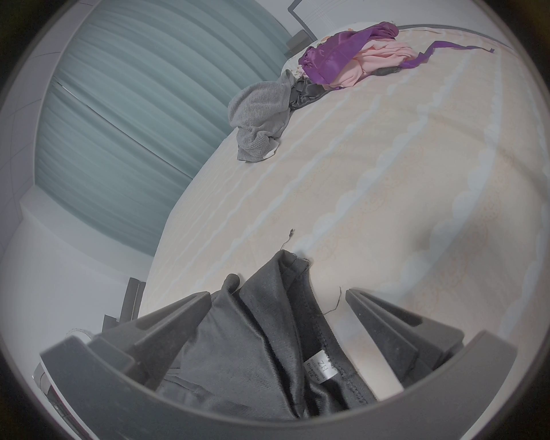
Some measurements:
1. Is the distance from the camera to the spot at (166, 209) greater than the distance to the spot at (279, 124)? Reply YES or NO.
YES
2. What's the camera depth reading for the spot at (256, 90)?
28.6 cm
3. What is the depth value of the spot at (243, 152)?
29.8 cm
